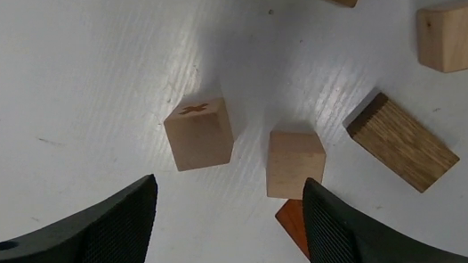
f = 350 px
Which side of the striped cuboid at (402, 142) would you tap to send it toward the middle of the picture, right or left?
right
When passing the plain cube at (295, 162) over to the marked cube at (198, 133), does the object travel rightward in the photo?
no
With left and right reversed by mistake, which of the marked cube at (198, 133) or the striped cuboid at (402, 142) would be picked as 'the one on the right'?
the marked cube
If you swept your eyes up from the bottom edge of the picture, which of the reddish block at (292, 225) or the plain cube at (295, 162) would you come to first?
the reddish block
